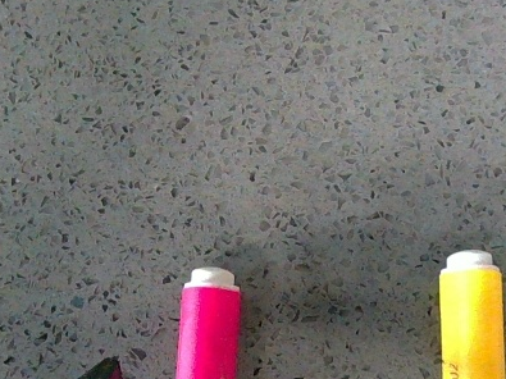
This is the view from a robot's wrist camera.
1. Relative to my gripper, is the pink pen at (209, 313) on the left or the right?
Left
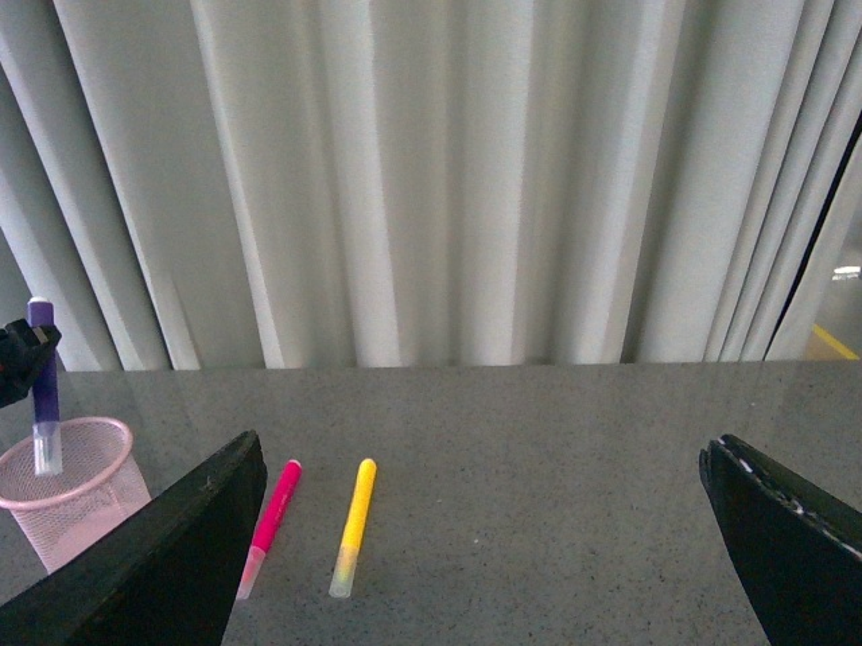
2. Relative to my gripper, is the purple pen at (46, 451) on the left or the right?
Left
